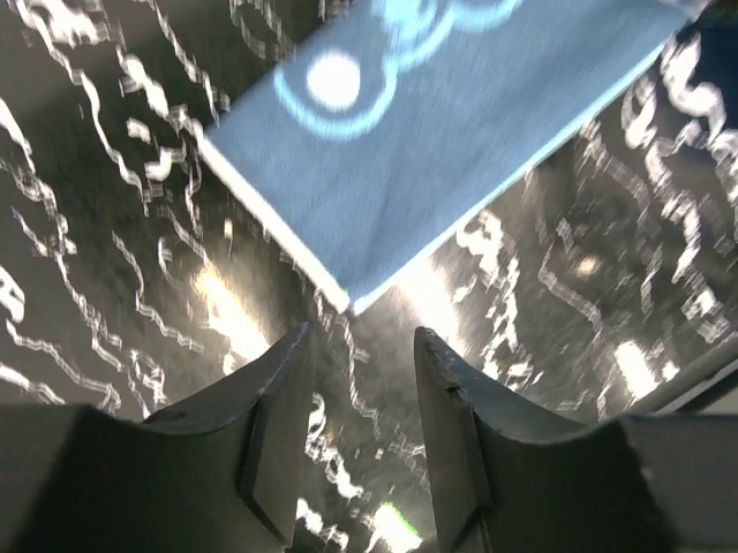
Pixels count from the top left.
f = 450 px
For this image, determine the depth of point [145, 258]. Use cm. Estimated at 25.0cm.
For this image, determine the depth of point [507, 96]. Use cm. Estimated at 24.8cm.
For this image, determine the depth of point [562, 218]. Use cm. Estimated at 29.1cm.
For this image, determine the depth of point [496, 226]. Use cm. Estimated at 28.3cm.
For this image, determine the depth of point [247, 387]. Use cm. Estimated at 9.0cm.
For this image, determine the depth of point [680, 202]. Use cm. Estimated at 30.4cm.
